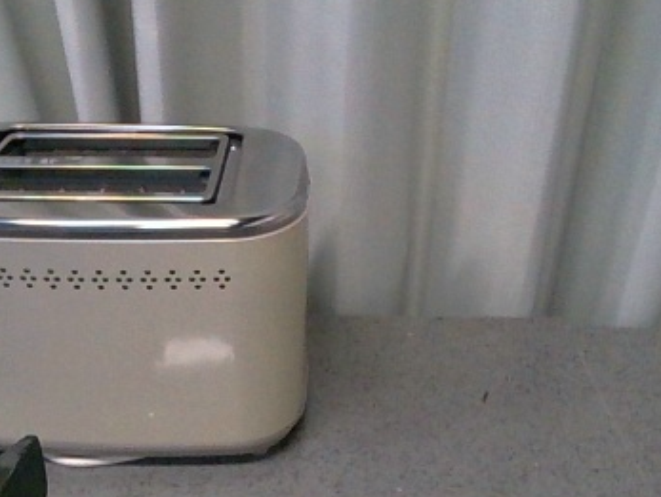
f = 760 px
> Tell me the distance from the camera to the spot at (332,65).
57.5 cm
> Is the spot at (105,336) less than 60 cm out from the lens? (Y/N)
Y
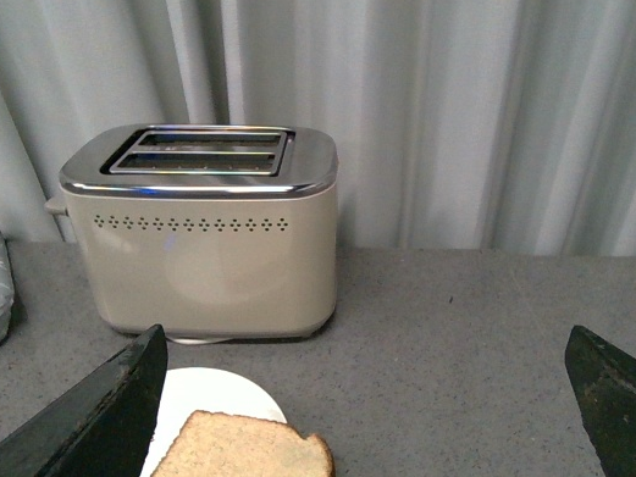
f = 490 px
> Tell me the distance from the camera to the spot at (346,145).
60.6 cm
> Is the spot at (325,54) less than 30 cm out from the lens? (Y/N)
N
